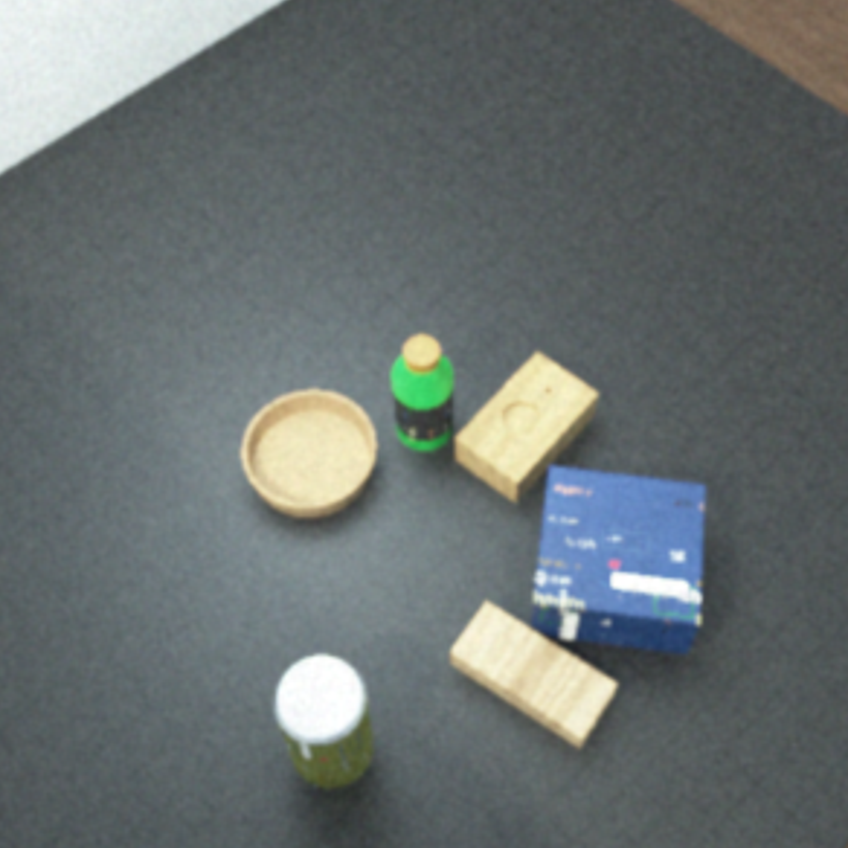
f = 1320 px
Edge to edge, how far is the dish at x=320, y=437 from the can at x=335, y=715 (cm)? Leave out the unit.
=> 16.6
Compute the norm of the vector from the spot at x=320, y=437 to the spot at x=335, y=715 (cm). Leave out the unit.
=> 31.9
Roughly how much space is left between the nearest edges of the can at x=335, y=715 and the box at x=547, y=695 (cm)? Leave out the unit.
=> 8.4
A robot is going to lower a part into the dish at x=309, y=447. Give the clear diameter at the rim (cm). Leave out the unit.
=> 11.1
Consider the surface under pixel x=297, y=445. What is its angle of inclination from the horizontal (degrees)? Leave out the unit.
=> 0
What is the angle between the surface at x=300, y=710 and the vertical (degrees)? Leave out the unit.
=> 89
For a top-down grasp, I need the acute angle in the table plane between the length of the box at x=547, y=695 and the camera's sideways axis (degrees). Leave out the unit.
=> 35
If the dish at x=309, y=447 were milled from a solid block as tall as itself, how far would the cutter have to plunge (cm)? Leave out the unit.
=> 2.4
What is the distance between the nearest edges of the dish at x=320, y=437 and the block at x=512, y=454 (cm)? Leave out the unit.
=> 7.1
